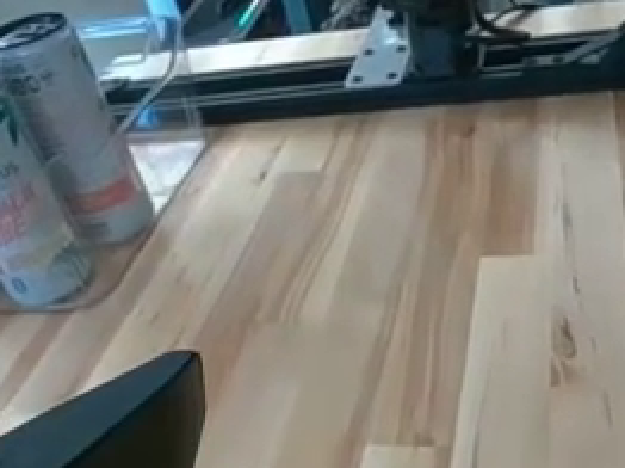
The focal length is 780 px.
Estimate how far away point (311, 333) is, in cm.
45.6
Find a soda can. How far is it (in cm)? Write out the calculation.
Pixel: (39, 60)
Edges: (17, 20), (133, 237)
Size in the image = √((133 - 17)² + (237 - 20)²) = 246 px
Actual size ≈ 16.2 cm
Depth = focal length × actual size / size in the image = 780 × 16.2 / 246 = 51.4 cm
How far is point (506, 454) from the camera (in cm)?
36.1
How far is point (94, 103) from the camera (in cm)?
51.6
